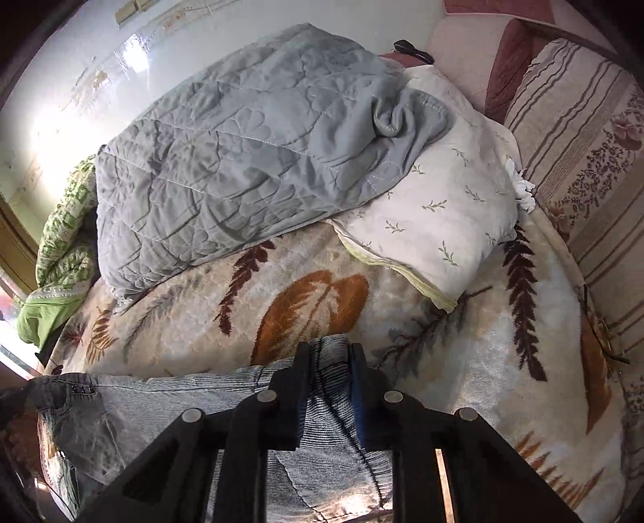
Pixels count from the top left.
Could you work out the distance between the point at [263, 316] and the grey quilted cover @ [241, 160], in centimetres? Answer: Roughly 18.3 cm in a straight line.
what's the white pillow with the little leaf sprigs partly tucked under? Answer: It is partly under a grey quilted pillow or cover.
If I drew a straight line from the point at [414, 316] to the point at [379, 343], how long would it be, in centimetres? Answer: Approximately 4.3 cm.
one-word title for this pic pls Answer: Bedding
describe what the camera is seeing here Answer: A black two-fingered gripper is over a pair of jeans on a leaf-patterned blanket, with a grey quilted pillow or cover, a white sprig-print pillow and a green patterned cloth nearby.
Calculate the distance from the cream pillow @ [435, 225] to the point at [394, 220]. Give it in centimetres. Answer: Estimated: 4.8 cm.
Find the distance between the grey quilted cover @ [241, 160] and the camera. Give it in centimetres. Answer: Around 24.5 cm.
